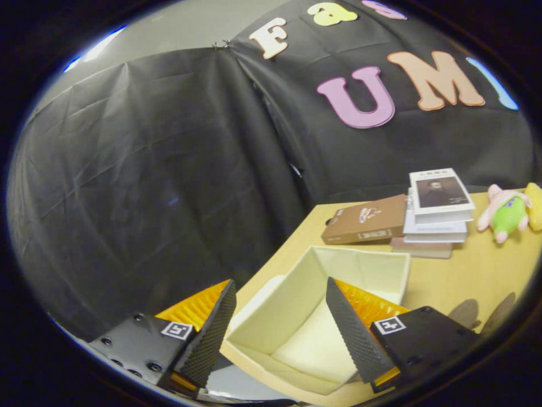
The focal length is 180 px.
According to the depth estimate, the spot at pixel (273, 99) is 869 mm from the camera.
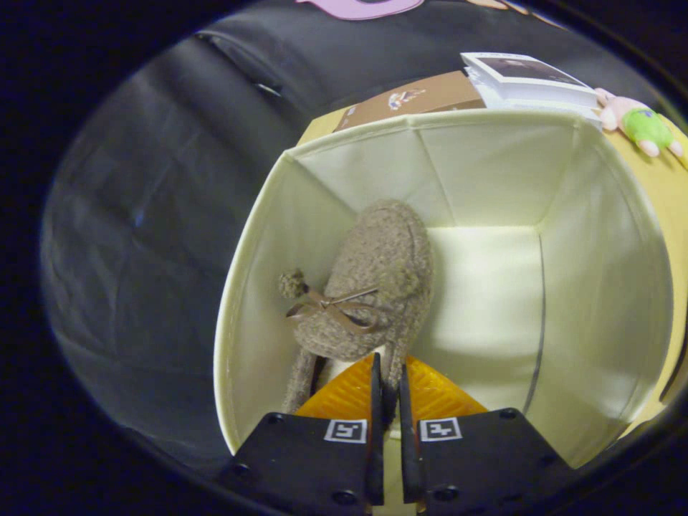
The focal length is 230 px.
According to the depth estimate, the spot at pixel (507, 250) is 177 mm from the camera.
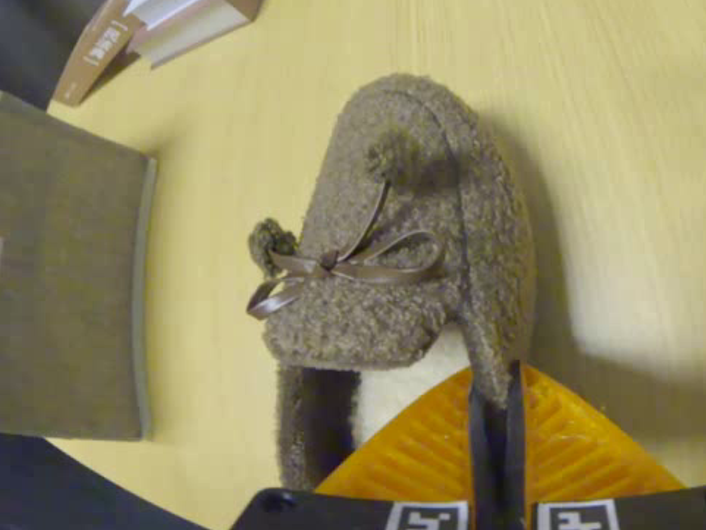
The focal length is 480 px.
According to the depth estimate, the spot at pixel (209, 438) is 322 mm from the camera.
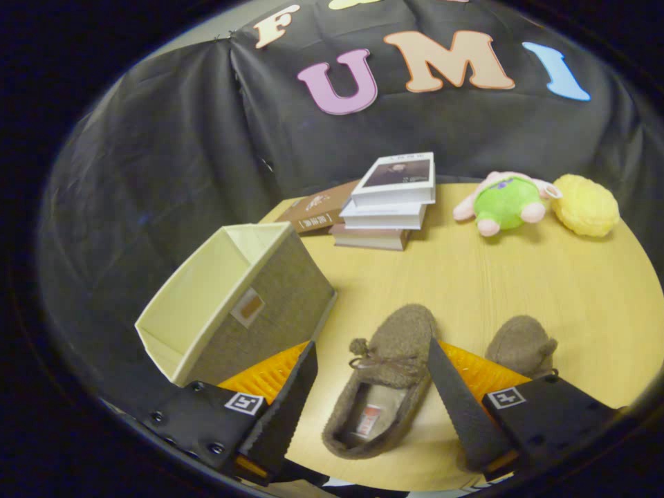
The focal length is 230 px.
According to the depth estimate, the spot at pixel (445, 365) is 95 mm from the camera.
